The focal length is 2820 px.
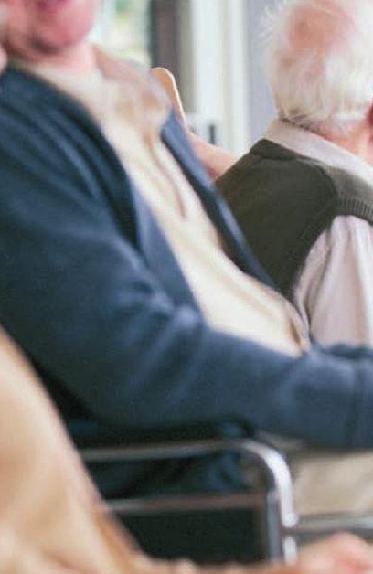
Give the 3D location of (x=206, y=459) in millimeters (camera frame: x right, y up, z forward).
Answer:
(21, -186, 3046)

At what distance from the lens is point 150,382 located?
9.59 feet

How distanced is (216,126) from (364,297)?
8.78 meters

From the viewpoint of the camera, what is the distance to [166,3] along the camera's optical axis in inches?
502

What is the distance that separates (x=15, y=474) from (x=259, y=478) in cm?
76

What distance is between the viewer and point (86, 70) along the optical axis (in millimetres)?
3267

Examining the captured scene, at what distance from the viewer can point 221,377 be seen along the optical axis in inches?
116

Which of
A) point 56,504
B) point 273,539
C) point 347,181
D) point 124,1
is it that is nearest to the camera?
point 56,504

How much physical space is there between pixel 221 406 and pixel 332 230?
0.69 metres

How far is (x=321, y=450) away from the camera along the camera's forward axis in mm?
3155

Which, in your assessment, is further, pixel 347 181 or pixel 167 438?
pixel 347 181

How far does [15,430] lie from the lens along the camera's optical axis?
211 cm

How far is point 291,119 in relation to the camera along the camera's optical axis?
3.85 m

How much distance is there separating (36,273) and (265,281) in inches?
22.6

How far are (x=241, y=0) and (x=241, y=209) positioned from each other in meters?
8.86

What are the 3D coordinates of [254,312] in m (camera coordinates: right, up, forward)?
(0.08, -0.03, 3.27)

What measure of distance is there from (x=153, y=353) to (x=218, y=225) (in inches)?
19.4

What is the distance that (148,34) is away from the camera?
12.7 meters

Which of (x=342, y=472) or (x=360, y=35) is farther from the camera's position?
(x=360, y=35)

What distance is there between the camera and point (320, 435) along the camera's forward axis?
3.05 metres

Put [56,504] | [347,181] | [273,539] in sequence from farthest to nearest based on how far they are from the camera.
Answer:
[347,181] → [273,539] → [56,504]

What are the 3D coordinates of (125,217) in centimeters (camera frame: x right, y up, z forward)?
(-7, 7, 302)

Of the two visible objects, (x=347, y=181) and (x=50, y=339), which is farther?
(x=347, y=181)
